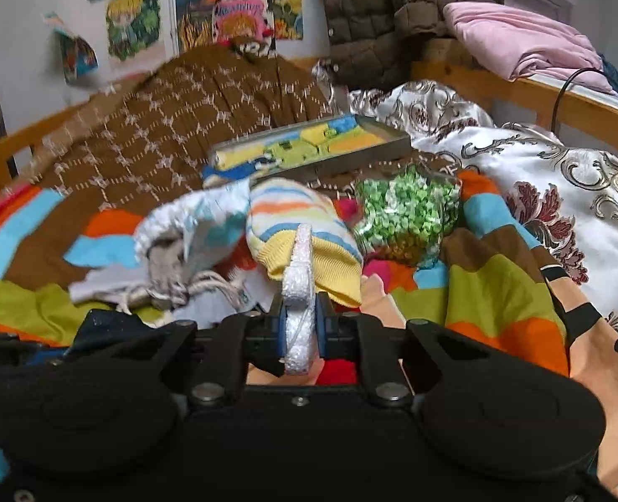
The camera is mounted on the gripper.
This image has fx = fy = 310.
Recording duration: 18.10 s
Operator: Is it the point at x=300, y=267 or the point at x=269, y=189 that's closer to the camera? Tell me briefly.
Robot: The point at x=300, y=267 is closest.
Operator: Checking: how far is the floral white quilt at x=555, y=183 from my camera right now? Tell me briefly.
Robot: Around 28.9 cm.
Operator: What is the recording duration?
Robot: 18.10 s
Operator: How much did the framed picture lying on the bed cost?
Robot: Can't tell from the photo
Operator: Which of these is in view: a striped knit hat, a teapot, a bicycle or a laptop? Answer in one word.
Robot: Hat
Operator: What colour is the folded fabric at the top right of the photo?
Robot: The folded fabric at the top right is pink.
